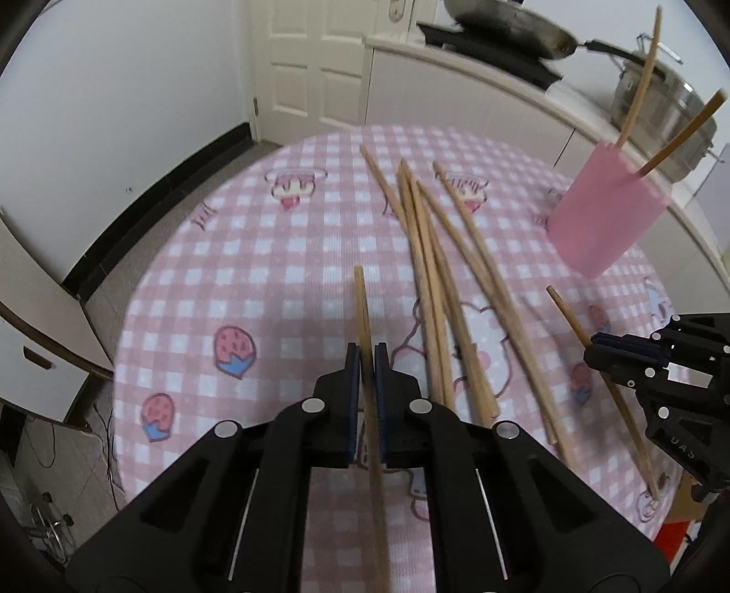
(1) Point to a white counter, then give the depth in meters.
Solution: (479, 86), 0.356 m
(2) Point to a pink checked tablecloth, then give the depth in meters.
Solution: (256, 255), 0.181 m
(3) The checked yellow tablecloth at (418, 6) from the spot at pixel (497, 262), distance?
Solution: checked yellow tablecloth not visible
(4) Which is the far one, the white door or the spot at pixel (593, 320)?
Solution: the white door
